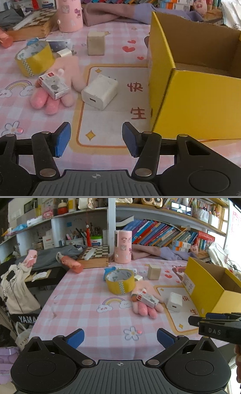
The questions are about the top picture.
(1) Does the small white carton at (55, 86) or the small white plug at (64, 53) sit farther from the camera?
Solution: the small white plug
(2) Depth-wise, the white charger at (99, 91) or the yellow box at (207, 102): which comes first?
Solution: the yellow box
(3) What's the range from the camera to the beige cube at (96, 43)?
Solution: approx. 35.7cm
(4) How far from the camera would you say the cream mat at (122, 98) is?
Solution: approx. 28.1cm
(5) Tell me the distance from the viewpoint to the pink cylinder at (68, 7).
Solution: approx. 42.4cm
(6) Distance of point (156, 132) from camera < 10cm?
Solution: no
